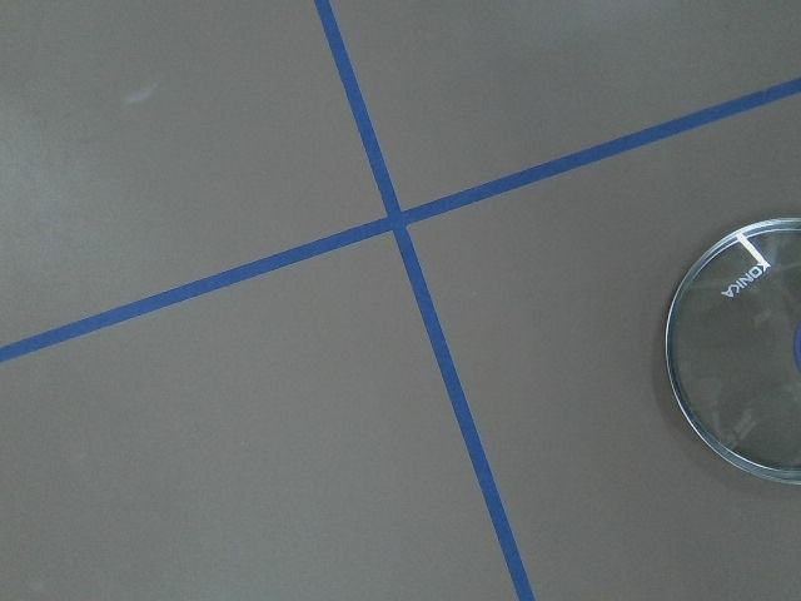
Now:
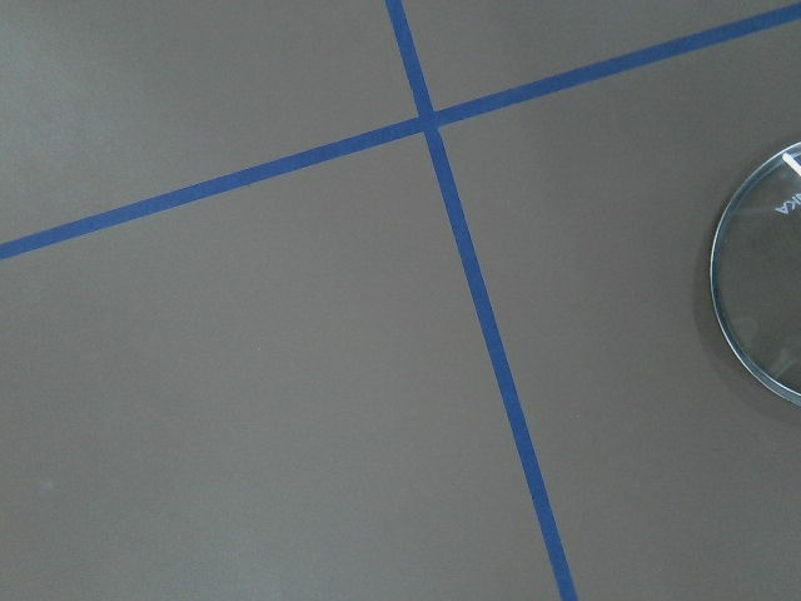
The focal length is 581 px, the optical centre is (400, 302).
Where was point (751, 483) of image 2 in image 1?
[718, 551]
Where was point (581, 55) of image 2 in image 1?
[534, 155]
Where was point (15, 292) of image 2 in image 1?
[6, 396]
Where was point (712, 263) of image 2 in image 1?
[667, 344]
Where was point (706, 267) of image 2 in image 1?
[662, 346]
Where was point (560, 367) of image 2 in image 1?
[531, 447]
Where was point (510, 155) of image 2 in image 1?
[473, 249]
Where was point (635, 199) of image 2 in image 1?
[592, 286]
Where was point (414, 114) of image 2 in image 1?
[383, 214]
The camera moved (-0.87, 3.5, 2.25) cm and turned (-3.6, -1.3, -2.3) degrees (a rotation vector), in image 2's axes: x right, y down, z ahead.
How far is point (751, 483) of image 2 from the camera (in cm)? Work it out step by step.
Match in image 1: (718, 551)
Lens distortion: small
With the camera's turn undone = (718, 551) rotated by (3.6, 1.3, 2.3) degrees = (718, 524)
Parallax in y = 524 − 483 = 41 px
Pixels from centre = 524 − 302 = 222 px
Depth = (focal length × move down − pixels from centre × move ahead) / parallax = (581 × 3.5 − 222 × 2.25) / 41 = (2033.5 − 499.5) / 41 = 1534 / 41 = 37.4 cm
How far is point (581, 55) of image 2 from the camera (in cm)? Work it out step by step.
Match in image 1: (534, 155)
Lens distortion: small
With the camera's turn undone = (534, 155) rotated by (3.6, 1.3, 2.3) degrees = (557, 120)
Parallax in y = 120 − 55 = 65 px
Pixels from centre = 120 − 302 = -182 px
Depth = (focal length × move down − pixels from centre × move ahead) / parallax = (581 × 3.5 − (-182) × 2.25) / 65 = (2033.5 − (-409.5)) / 65 = 2443 / 65 = 37.6 cm
